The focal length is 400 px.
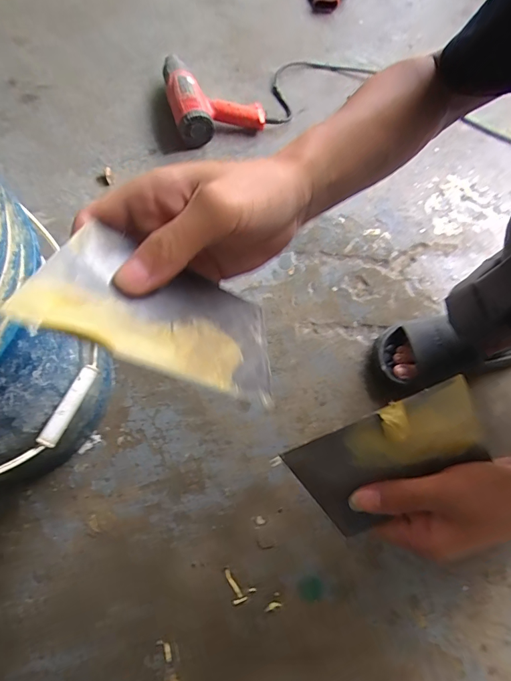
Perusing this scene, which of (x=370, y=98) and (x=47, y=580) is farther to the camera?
(x=47, y=580)

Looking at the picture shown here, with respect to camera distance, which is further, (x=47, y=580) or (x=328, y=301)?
(x=328, y=301)

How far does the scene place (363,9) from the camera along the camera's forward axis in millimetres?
1002

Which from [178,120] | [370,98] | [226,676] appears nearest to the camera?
[370,98]

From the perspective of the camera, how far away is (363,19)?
98.1 cm

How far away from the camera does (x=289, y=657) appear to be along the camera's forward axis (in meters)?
0.475

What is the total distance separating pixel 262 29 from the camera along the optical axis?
2.978ft

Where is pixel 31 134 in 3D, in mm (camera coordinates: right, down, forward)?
(-444, -407, 786)

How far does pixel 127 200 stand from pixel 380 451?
21.8 cm

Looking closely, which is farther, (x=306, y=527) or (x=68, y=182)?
(x=68, y=182)

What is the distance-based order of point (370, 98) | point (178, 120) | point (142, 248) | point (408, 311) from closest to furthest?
1. point (142, 248)
2. point (370, 98)
3. point (408, 311)
4. point (178, 120)

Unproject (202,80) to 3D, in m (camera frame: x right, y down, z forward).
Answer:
(-0.108, -0.527, 0.806)

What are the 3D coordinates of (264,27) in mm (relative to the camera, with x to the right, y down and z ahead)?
(21, -720, 912)

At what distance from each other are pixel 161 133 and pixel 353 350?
1.941 ft

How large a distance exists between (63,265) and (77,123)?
0.770 meters

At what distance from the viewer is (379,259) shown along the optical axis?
725mm

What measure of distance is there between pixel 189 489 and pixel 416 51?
3.695ft

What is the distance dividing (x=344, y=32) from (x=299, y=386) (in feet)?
2.920

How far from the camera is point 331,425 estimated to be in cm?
59.4

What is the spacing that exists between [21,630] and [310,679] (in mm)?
351

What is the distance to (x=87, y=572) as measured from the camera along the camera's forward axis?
0.506 meters

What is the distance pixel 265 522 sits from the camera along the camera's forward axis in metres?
0.537

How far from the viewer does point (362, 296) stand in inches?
27.30
